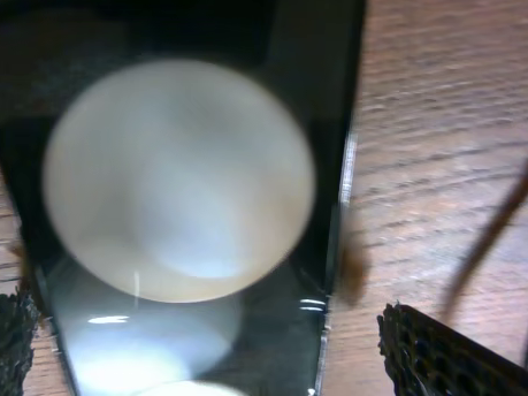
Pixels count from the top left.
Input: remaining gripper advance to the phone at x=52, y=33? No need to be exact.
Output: 6 mm.
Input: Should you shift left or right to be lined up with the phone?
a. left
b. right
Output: a
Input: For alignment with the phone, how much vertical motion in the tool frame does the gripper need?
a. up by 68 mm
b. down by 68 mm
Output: a
